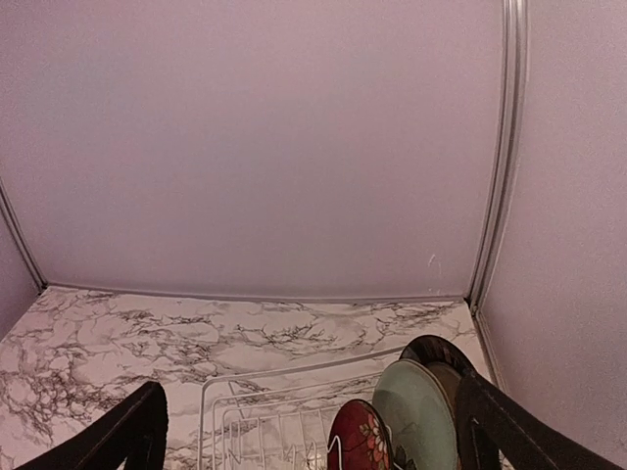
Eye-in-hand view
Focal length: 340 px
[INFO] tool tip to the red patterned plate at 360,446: 0.314 meters
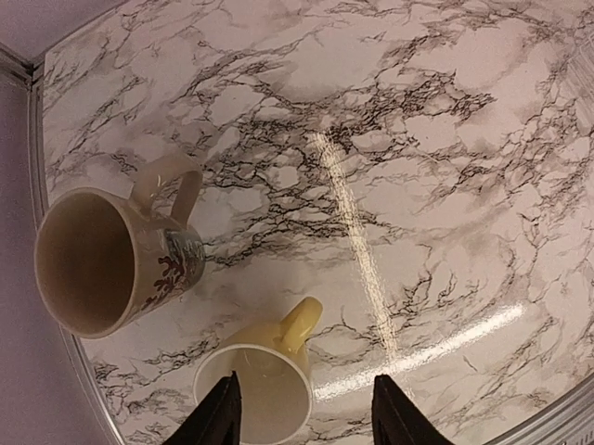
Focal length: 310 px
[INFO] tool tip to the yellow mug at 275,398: 0.164 meters
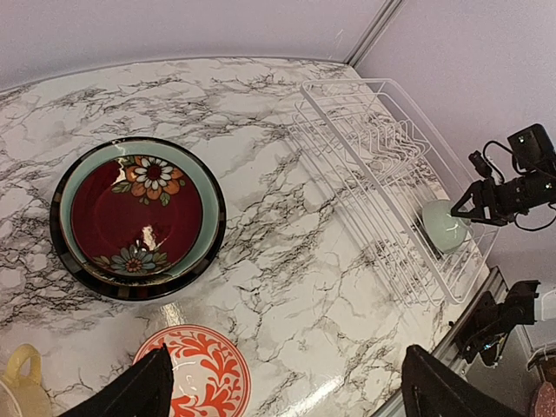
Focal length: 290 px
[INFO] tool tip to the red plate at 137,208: 0.292 meters
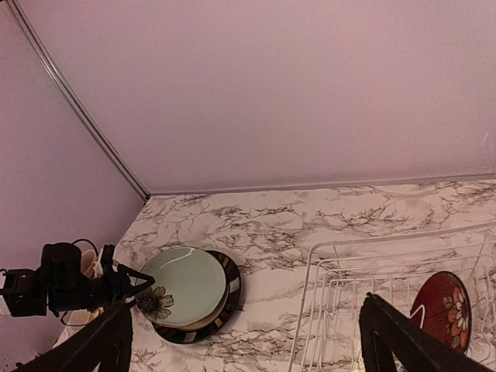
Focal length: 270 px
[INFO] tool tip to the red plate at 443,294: 0.286 meters
